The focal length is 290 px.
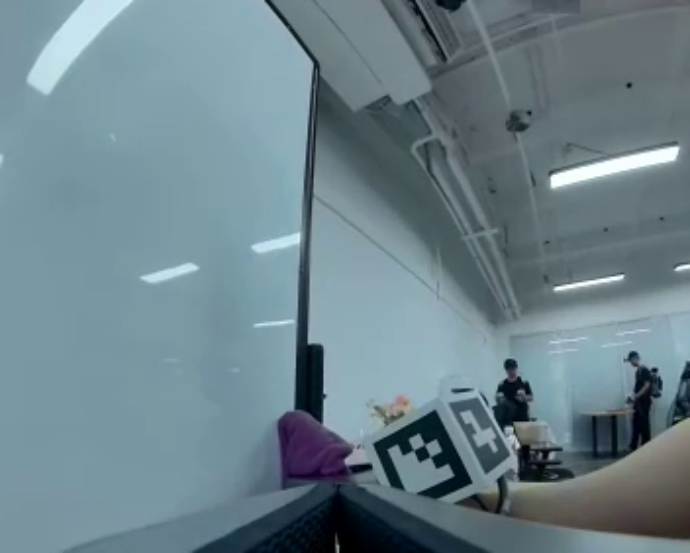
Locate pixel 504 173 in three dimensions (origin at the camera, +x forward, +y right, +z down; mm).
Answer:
(3312, 1863, -1260)

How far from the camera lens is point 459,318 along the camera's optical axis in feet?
11.204

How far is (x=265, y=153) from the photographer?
0.357 meters

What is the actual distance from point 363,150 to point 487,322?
362.9 cm

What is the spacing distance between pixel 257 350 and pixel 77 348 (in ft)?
0.524

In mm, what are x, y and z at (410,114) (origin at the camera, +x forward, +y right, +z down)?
(1999, 454, -1133)

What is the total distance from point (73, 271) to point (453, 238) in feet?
13.019

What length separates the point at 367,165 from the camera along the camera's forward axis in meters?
2.292

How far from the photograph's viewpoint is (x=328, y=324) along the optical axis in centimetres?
149.4

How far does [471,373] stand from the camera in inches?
136.88

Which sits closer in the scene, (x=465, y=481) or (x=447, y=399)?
(x=465, y=481)

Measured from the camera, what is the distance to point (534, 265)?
16.155 ft

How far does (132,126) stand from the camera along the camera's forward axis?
0.204 metres

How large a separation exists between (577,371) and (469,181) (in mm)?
4343

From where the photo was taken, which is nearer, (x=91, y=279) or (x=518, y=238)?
(x=91, y=279)

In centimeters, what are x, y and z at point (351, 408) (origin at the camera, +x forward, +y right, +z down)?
(148.4, 4.1, 70.6)

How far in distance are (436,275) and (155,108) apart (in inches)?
117.81

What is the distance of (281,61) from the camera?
440 millimetres

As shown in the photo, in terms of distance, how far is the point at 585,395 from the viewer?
4.163 meters

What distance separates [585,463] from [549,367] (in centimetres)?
175.6

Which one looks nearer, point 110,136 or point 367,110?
point 110,136

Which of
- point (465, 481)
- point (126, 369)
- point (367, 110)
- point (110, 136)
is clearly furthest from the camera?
point (367, 110)

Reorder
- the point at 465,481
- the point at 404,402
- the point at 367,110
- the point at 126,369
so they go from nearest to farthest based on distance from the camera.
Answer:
the point at 465,481, the point at 126,369, the point at 404,402, the point at 367,110
